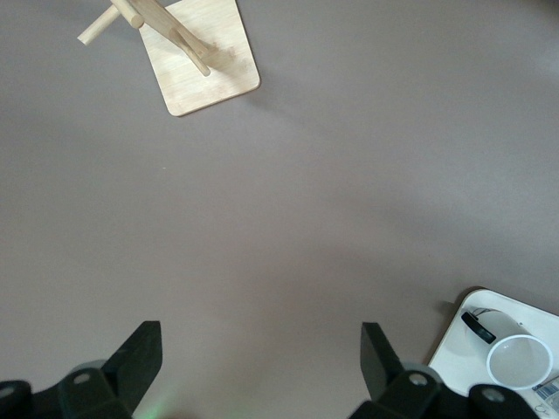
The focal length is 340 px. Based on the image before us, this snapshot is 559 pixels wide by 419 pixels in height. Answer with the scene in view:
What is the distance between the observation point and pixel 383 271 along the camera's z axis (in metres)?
0.60

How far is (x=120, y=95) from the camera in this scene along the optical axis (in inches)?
22.63

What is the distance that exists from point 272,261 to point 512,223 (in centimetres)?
41.1

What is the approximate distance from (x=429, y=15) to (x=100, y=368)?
23.79 inches

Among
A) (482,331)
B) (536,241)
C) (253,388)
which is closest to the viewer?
(482,331)

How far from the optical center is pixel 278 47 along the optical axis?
539mm

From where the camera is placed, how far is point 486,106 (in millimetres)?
530

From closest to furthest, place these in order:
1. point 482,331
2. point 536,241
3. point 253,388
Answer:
point 482,331
point 536,241
point 253,388

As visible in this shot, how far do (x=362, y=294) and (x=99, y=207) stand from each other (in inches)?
19.91

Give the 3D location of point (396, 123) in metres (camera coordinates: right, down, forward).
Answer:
(0.186, -0.146, 0.547)

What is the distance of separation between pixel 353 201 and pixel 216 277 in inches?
11.16

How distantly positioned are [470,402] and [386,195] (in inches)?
19.52

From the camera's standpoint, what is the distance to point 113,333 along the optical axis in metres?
0.67

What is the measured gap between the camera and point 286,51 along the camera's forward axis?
1.770 feet

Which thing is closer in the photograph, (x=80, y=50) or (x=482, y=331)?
(x=482, y=331)

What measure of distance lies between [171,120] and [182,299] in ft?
1.07

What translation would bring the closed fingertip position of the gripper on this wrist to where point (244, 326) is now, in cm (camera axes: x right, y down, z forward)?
(-6.2, 15.3, 47.5)

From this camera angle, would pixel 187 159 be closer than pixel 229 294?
Yes

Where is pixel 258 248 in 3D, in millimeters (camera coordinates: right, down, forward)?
(-42, 63, 607)

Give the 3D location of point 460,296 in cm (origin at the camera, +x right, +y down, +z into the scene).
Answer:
(31.5, 14.7, 59.4)

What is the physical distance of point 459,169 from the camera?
55.2 centimetres

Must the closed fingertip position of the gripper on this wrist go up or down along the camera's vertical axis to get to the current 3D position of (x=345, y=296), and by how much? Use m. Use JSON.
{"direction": "down", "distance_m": 0.088}

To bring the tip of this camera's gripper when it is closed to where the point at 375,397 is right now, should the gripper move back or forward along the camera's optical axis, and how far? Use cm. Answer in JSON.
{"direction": "back", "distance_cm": 4.9}

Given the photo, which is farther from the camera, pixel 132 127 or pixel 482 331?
pixel 132 127

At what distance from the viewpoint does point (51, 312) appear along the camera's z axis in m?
0.67

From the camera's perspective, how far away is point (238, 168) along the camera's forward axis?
582 millimetres

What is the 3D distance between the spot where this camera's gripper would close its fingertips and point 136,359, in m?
0.06
